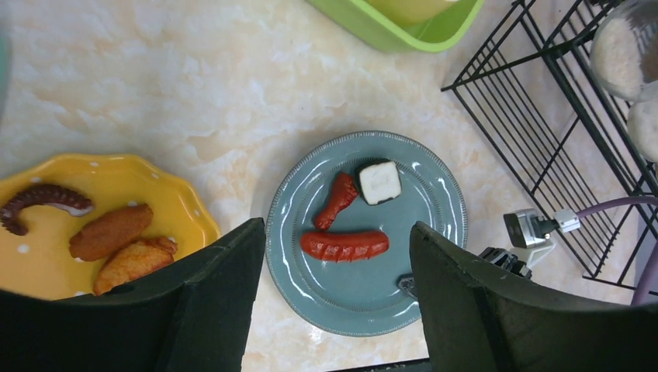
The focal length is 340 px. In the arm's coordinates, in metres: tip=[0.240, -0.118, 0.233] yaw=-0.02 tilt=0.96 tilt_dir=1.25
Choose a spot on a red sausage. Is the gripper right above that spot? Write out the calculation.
Red sausage: at (327, 247)
Spot straight below the gripper: (251, 210)
Error right in the picture: about 0.069 m
Error up in the picture: about -0.037 m
Picture right, in the arm's axes = (cos(yaw), sin(yaw)) = (cos(-0.02), sin(-0.02)) = (1.000, -0.020)
Picture up, in the arm's axes = (-sin(yaw), cos(yaw)) = (0.020, 1.000)
Move = error right * picture right + error up * picture up = 0.069 * (1.000, -0.020) + (-0.037) * (0.020, 1.000) = (0.068, -0.038) m
Target = tip + move = (0.240, -0.118) + (0.068, -0.038) = (0.308, -0.156) m
Distance to move = sqrt(0.068^2 + (-0.038)^2) = 0.078 m
Lined up (within 0.02 m)? 0.078 >= 0.02, so no
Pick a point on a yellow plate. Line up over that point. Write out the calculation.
Yellow plate: at (117, 180)
Spot straight below the gripper: (251, 210)
Error right in the picture: about -0.119 m
Error up in the picture: about 0.029 m
Picture right, in the arm's axes = (cos(yaw), sin(yaw)) = (cos(-0.02), sin(-0.02)) = (1.000, -0.020)
Picture up, in the arm's axes = (-sin(yaw), cos(yaw)) = (0.020, 1.000)
Move = error right * picture right + error up * picture up = -0.119 * (1.000, -0.020) + 0.029 * (0.020, 1.000) = (-0.118, 0.031) m
Target = tip + move = (0.240, -0.118) + (-0.118, 0.031) = (0.122, -0.087) m
Distance to move = sqrt((-0.118)^2 + 0.031^2) = 0.122 m
Lined up before moving (within 0.02 m)? 0.122 >= 0.02, so no
